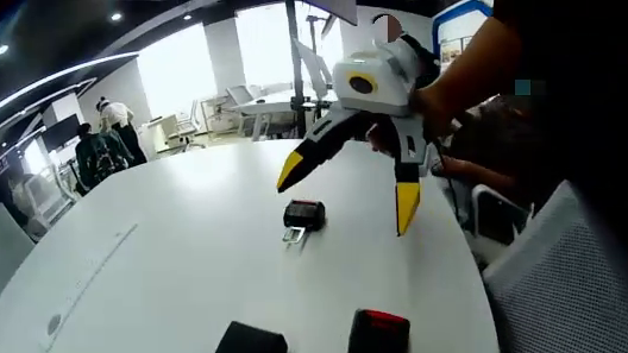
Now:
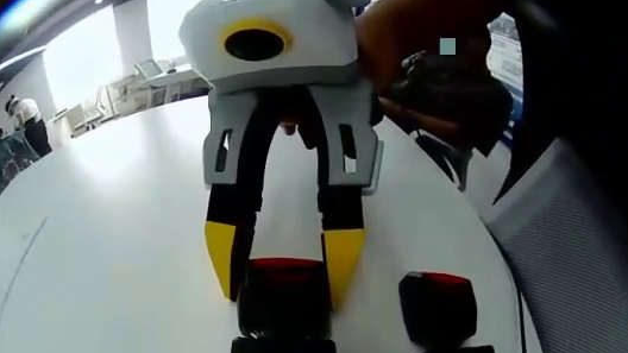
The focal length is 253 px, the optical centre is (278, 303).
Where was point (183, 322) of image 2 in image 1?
[214, 310]
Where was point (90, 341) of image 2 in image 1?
[155, 310]
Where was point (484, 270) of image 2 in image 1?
[464, 316]
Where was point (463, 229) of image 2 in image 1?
[456, 279]
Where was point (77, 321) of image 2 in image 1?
[149, 296]
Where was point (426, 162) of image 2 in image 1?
[449, 216]
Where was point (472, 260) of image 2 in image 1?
[453, 306]
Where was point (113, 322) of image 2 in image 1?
[172, 301]
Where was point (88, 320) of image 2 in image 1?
[157, 297]
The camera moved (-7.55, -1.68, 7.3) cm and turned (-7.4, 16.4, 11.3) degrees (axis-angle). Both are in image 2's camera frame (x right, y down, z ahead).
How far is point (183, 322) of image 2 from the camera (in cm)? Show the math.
In image 1: (214, 310)
Lens distortion: small
With the camera's turn undone = (214, 310) rotated by (7.4, -16.4, -11.3) degrees = (128, 298)
Parallax in x = 128 - 183 = -55 px
Pixels from centre = 128 - 278 = -150 px
Depth = (focal length * move right - pixels from centre * move ahead) / parallax = (253 * (-7.55) - (-150) * 7.3) / (-55) = (-1910.15 - (-1095)) / (-55) = -815.15 / (-55) = 14.8 cm
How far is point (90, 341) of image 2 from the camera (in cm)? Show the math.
In image 1: (155, 310)
Lens distortion: too large to triangulate
Depth ~ 14.8 cm
